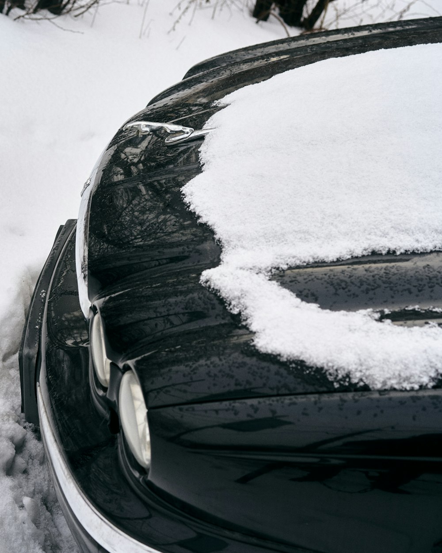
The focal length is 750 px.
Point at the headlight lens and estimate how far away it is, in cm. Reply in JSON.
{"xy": [134, 418], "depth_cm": 123.7}
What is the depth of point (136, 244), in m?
1.406
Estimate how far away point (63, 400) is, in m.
1.388
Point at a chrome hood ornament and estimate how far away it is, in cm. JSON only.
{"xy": [168, 128], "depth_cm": 167.5}
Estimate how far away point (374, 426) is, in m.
1.138
